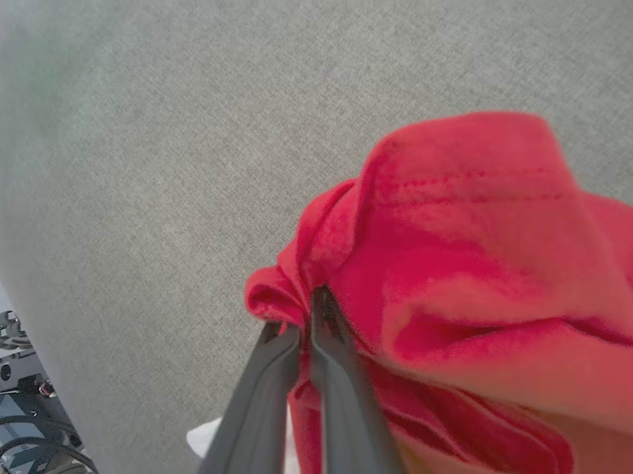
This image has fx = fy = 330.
greater camera distance (the surface at (429, 41), the grey fabric tabletop near (175, 131)) = the grey fabric tabletop near (175, 131)
the surface at (108, 368) distance from lens = 17.9 centimetres
sensor-to-surface at (323, 153) distance = 15.8 centimetres
less depth (the surface at (88, 43) vs the surface at (185, 183)) = the surface at (185, 183)
